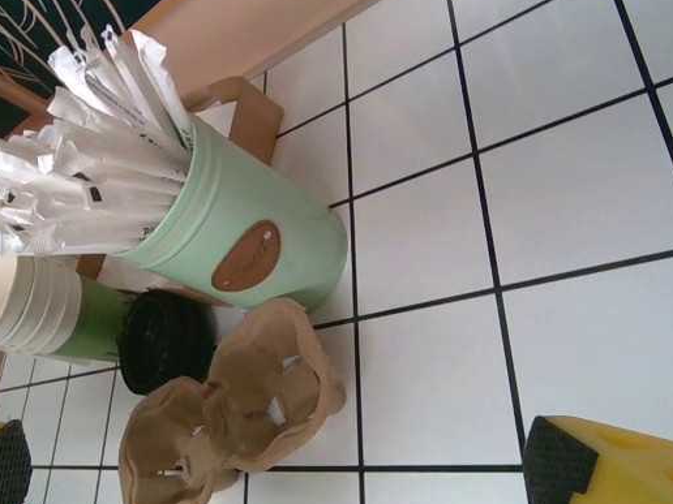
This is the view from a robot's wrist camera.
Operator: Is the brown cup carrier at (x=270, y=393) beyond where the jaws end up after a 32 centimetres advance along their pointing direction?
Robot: no
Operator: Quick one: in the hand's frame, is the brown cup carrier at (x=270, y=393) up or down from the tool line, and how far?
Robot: down by 19.7 centimetres
